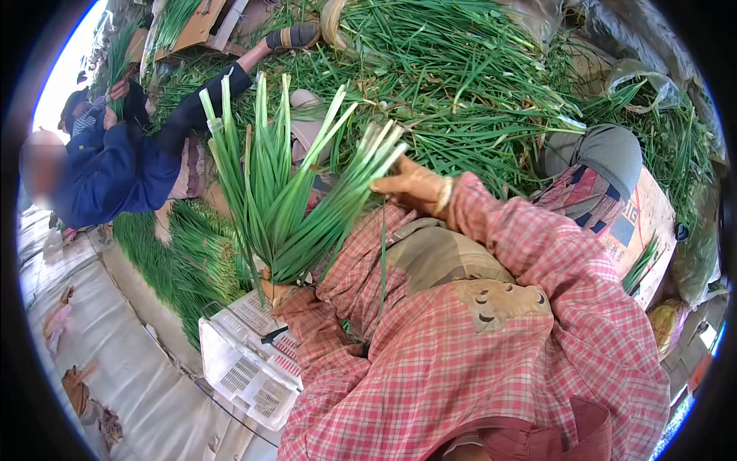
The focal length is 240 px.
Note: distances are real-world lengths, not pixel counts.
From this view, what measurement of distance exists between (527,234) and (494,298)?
0.321ft

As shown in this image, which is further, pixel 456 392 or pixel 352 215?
pixel 352 215

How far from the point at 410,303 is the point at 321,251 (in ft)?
0.48

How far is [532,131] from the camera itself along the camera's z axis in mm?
364

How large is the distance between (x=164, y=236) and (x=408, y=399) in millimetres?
1502

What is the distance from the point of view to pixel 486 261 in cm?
26.6

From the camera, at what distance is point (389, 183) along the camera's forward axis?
0.30m

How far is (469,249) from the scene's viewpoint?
276 mm

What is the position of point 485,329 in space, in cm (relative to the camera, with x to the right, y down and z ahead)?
(9.2, 8.3, 17.3)

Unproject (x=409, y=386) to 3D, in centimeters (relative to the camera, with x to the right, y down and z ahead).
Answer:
(2.6, 12.6, 16.1)

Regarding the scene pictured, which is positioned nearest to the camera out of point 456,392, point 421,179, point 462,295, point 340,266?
point 456,392

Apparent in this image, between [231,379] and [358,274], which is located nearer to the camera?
[358,274]

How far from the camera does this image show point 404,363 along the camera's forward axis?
176 mm

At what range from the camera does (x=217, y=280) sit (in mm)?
751

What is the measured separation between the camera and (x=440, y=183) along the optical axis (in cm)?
30.0

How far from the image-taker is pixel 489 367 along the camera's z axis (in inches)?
6.05

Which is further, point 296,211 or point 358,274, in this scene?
point 358,274

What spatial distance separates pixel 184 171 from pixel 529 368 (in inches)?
40.39

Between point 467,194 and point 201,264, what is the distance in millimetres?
952

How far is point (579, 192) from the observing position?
0.25 metres

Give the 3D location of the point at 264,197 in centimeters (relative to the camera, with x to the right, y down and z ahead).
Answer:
(-15.1, -4.5, 28.8)

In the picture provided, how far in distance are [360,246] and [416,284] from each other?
0.10m

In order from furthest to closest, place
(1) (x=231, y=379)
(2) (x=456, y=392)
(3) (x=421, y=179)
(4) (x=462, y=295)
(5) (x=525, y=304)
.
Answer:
(1) (x=231, y=379), (3) (x=421, y=179), (4) (x=462, y=295), (5) (x=525, y=304), (2) (x=456, y=392)
